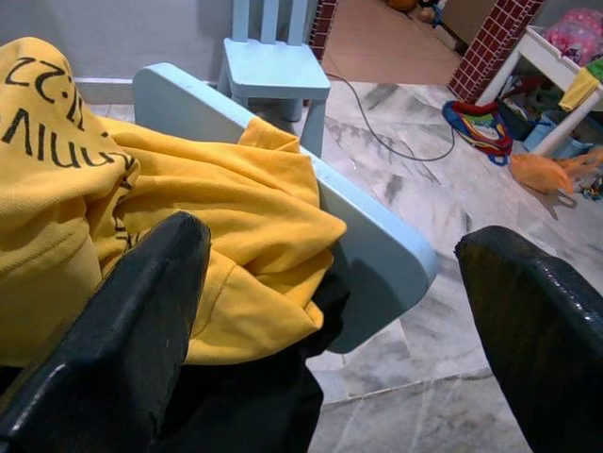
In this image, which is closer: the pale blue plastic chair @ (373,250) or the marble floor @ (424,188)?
The pale blue plastic chair.
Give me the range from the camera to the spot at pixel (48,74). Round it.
21 centimeters.
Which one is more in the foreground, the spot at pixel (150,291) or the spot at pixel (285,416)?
The spot at pixel (150,291).
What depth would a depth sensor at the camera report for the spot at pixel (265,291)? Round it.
23 centimeters.
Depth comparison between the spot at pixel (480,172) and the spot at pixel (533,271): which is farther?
The spot at pixel (480,172).
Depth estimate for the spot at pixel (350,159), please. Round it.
133 centimeters.
